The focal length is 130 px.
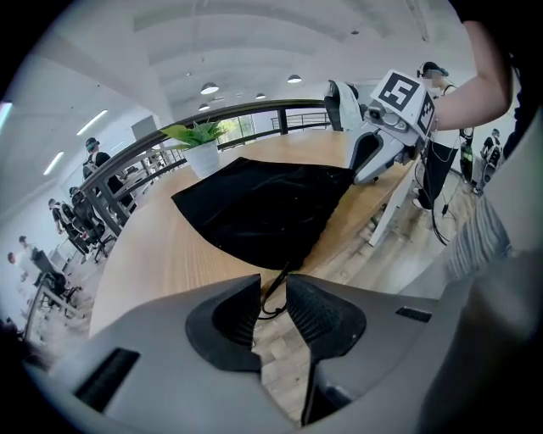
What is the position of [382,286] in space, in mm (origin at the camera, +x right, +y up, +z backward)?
(819, -539, -701)

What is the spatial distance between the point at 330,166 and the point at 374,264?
1.08 m

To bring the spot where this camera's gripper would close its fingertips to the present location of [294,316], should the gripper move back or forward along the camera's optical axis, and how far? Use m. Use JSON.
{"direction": "back", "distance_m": 0.022}

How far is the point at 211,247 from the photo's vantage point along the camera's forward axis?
14.9 cm

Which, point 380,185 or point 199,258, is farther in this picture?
point 380,185

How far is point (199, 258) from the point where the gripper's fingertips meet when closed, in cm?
10.0

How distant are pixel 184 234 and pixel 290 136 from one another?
769mm

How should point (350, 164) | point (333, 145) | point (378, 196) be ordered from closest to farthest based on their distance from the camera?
point (378, 196) < point (350, 164) < point (333, 145)

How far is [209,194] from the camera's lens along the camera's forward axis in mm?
245

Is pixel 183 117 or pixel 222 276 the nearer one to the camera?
pixel 222 276

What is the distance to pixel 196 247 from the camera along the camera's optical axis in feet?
0.51

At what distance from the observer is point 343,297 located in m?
0.06

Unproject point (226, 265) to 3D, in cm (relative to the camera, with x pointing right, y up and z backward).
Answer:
(-4.8, -5.6, -12.8)

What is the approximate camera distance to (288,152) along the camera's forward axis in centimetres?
42.2

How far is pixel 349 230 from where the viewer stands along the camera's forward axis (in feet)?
0.46

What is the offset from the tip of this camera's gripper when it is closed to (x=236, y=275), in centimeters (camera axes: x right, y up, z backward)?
(-4.3, -0.8, -0.7)

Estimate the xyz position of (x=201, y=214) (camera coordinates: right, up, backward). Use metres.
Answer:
(-0.116, -0.002, -0.196)

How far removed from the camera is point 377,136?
156 mm

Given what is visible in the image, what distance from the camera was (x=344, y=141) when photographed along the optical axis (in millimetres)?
499

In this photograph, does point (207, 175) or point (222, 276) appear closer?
point (222, 276)

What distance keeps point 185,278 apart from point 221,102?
6.63 metres

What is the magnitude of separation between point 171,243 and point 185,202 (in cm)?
11.6

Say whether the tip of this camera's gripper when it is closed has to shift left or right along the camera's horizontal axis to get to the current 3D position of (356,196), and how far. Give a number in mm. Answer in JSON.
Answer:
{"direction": "right", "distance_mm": 127}

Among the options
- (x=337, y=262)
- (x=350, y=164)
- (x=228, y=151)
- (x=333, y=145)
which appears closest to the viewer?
(x=350, y=164)

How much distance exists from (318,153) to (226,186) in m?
0.31

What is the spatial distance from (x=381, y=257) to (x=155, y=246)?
1365 mm

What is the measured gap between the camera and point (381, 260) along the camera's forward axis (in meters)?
0.85
